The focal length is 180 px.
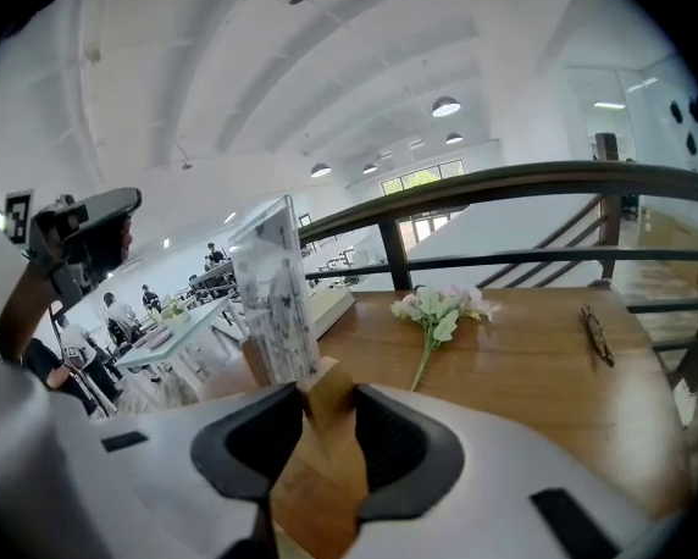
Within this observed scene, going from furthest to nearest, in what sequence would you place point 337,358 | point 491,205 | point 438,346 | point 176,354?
point 491,205 > point 176,354 > point 337,358 > point 438,346

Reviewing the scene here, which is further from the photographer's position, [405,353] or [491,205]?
[491,205]

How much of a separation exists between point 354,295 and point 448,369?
0.41m

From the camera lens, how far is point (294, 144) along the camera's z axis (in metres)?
4.45

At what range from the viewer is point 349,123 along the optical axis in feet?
13.65

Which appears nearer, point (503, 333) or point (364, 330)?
point (503, 333)

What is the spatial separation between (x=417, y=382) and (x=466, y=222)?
1808 mm

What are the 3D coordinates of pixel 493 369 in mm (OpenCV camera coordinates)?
(231, 137, 235)

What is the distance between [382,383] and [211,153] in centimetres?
549.2

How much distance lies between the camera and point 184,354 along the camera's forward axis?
177.0 cm

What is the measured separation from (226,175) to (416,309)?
213.09 inches

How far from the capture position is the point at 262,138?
370.7cm

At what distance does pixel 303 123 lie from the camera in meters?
3.68

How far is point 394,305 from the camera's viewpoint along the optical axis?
44.5cm

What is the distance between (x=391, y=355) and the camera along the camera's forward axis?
343mm

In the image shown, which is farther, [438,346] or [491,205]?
[491,205]

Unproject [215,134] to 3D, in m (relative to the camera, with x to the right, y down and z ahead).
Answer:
(-2.722, -3.117, 2.786)

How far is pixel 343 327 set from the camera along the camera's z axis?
485 millimetres

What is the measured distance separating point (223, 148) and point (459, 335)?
5410 millimetres

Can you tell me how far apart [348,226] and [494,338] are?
20.17 inches

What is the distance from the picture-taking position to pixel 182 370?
2.594ft

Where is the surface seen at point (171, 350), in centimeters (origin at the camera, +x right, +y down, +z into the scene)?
(-100.4, 39.8, 73.9)

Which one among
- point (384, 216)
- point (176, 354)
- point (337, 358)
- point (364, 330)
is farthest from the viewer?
point (176, 354)
